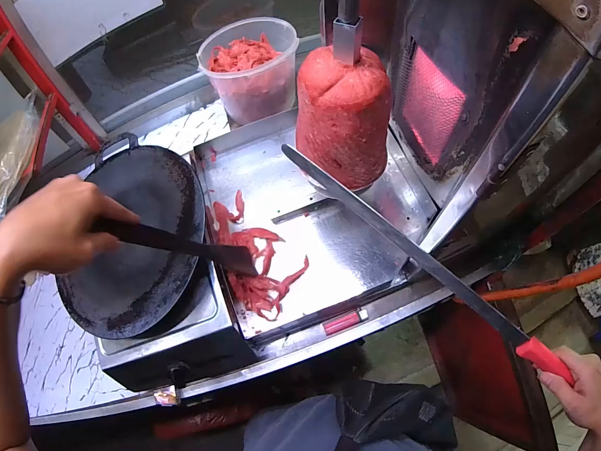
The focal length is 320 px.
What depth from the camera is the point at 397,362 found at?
55.08 inches

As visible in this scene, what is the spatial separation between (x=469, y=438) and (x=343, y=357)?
0.80 m

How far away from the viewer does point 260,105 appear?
66.1cm

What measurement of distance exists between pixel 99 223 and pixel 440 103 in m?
0.45

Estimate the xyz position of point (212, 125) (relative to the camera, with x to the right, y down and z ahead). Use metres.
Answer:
(-0.218, -0.238, 0.742)

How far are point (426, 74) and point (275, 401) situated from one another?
48.15 inches

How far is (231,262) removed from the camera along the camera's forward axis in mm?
522

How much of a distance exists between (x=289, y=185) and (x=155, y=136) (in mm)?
425

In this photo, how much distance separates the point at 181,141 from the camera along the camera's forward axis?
0.74m

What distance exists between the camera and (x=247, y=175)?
0.64 m

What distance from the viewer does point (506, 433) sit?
0.58m

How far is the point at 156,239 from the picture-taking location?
0.41 metres

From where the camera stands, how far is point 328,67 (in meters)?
0.31

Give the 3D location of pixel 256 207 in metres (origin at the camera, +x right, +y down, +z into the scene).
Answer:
(-0.083, -0.033, 0.602)

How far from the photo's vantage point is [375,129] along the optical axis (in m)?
0.35

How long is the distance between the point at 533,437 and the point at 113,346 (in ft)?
2.82

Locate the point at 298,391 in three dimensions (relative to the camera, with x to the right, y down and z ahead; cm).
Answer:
(-2.7, 69.2, 123.1)
